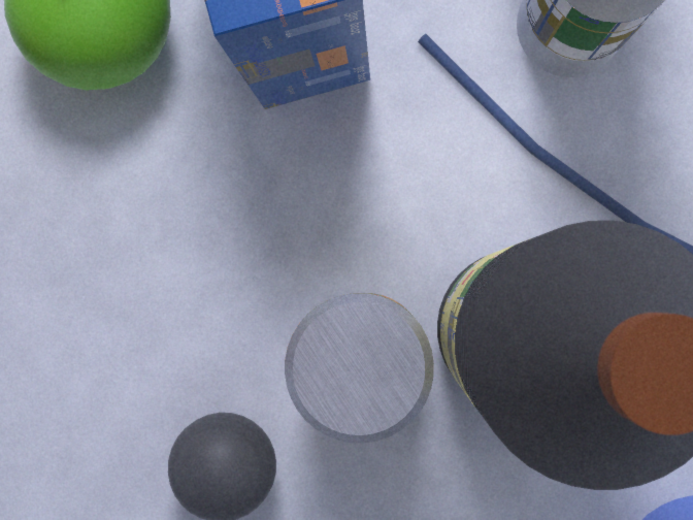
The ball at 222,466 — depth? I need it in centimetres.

50.4

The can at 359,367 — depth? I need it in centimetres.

43.7

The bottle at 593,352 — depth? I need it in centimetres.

26.7

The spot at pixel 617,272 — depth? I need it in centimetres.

29.1

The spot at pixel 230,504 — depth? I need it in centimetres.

50.9

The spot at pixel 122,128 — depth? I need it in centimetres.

56.9

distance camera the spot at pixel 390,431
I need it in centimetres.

43.8

